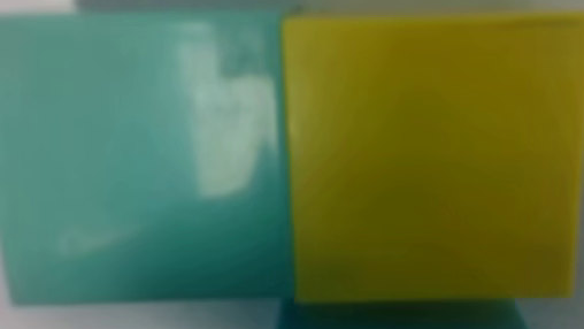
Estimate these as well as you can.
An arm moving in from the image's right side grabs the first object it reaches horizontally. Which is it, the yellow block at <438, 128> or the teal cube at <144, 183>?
The yellow block
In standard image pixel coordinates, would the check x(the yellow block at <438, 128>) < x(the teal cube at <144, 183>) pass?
No
